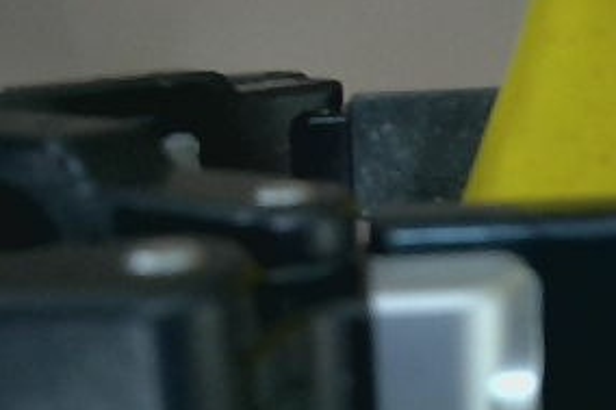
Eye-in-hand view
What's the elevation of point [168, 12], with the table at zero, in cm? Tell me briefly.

Point [168, 12] is 0.0 centimetres above the table.

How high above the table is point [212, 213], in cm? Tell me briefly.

Measured up from the table, point [212, 213] is at 28.1 centimetres.

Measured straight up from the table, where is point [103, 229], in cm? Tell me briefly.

Measured up from the table, point [103, 229] is at 28.2 centimetres.

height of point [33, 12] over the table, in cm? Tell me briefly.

Measured up from the table, point [33, 12] is at 0.0 centimetres.

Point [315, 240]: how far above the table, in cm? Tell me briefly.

Relative to the table, the height of point [315, 240] is 28.1 centimetres.

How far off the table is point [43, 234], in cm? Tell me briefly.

Measured up from the table, point [43, 234] is at 28.3 centimetres.

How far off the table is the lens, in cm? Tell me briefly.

The camera is 34.7 centimetres above the table.

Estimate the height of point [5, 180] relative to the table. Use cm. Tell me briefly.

Point [5, 180] is 28.3 centimetres above the table.

